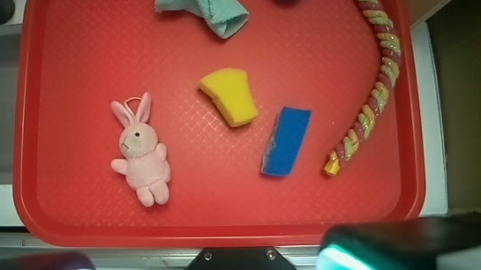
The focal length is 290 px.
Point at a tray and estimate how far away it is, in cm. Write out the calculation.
Position in the image: (62, 207)
Edges: (17, 101), (417, 101)
Span in the image = 417 − 17 = 400 px
Real span ≈ 40.4 cm
Depth = focal length × real span / span in the image = 290 × 40.4 / 400 = 29.3 cm
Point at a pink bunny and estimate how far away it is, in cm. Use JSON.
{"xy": [140, 153], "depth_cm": 25.7}
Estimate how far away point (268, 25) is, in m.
0.30
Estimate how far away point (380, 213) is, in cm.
28.9
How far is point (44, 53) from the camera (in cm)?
29.4
